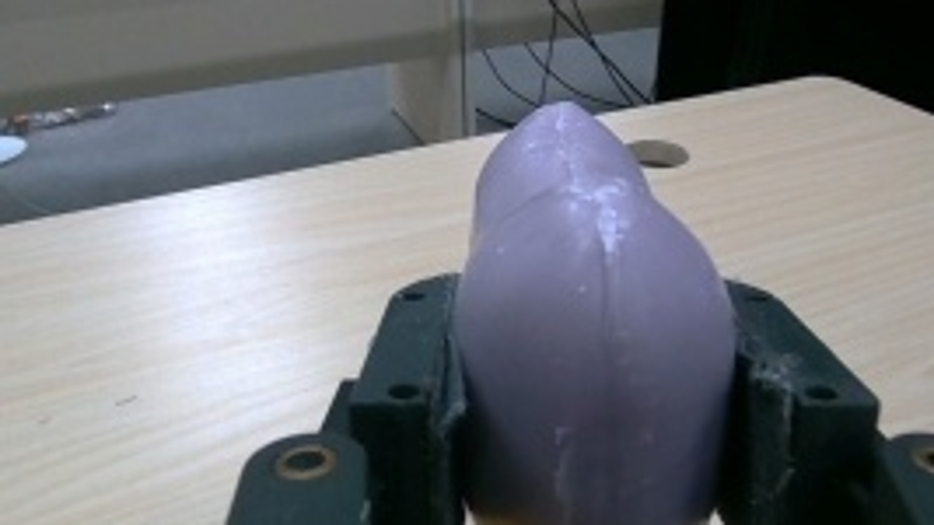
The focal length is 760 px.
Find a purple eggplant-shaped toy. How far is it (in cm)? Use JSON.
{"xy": [589, 372], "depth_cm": 7.3}
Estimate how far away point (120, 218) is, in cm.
48.1
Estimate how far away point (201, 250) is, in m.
0.447
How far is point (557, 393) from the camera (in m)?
0.074
